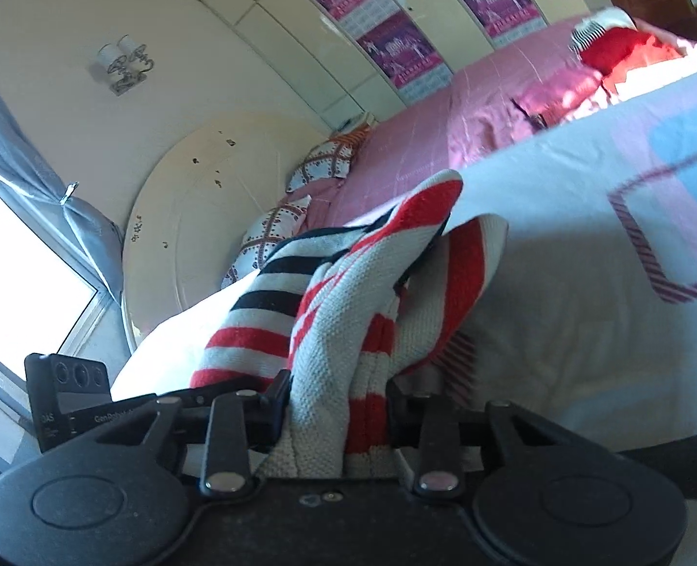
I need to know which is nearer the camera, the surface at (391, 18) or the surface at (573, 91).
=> the surface at (573, 91)
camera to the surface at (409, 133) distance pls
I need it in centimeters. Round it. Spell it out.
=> one hundred fifty-three centimetres
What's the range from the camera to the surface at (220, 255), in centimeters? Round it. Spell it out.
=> one hundred fifty-six centimetres
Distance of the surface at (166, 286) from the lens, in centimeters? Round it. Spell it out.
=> one hundred thirty-three centimetres
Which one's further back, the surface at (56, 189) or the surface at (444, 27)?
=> the surface at (444, 27)
